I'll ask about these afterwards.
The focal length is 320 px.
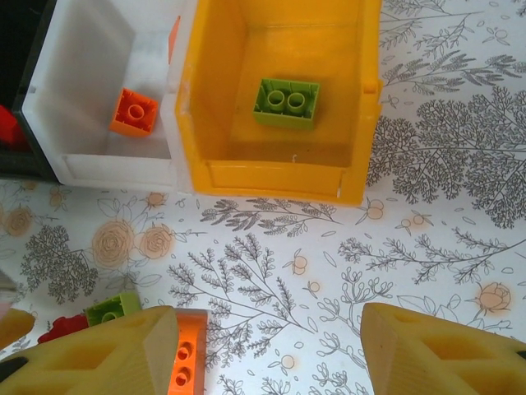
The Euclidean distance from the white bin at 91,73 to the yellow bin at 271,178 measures 19 cm.
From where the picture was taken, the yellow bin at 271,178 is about 22 cm away.
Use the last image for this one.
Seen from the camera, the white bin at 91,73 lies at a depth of 28 cm.
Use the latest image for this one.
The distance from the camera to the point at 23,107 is 23 cm.
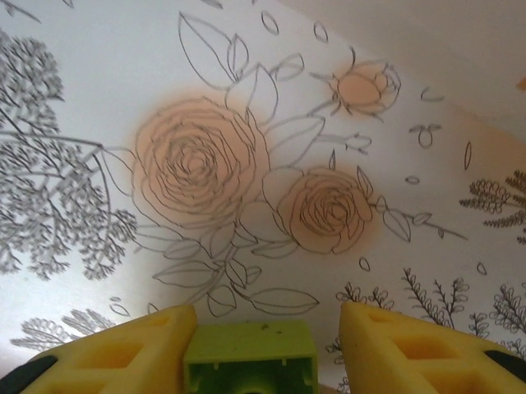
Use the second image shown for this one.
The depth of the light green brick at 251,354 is 7 cm.
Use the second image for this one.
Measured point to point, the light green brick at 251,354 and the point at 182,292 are 3 cm apart.
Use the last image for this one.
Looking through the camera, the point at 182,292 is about 10 cm away.
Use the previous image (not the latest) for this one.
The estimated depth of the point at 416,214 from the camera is 23 cm.
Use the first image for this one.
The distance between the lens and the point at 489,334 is 7 cm.
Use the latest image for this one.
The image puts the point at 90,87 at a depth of 9 cm.
